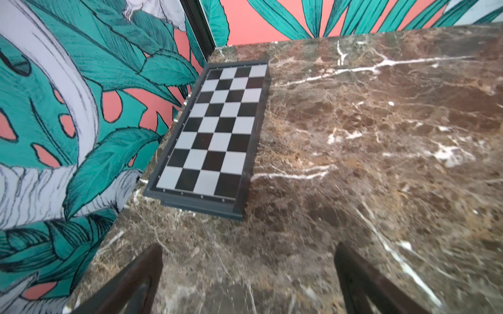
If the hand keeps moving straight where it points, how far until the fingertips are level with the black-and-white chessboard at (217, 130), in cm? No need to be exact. 18 cm.
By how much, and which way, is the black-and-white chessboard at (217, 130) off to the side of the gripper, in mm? From here, 37 mm to the left.
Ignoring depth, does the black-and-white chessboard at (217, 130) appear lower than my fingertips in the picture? No.
